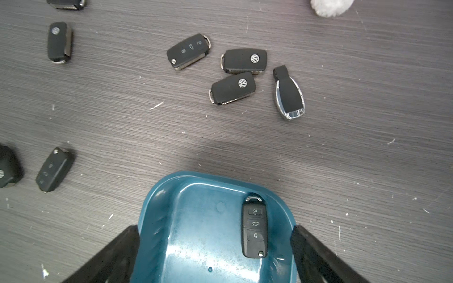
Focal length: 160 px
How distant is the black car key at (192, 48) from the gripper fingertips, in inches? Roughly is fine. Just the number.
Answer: 10
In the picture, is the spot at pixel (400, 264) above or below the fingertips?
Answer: below
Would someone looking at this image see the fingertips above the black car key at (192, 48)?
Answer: no
